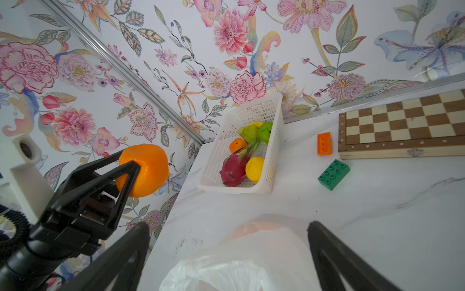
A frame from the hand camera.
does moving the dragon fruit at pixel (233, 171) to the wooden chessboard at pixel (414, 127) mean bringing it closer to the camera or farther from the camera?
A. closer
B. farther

A

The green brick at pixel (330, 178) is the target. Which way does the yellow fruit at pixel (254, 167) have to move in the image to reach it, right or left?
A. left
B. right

B

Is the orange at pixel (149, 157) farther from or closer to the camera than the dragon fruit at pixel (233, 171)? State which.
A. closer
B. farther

A

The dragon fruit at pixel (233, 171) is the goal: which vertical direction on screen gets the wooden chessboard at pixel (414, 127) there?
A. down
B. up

A

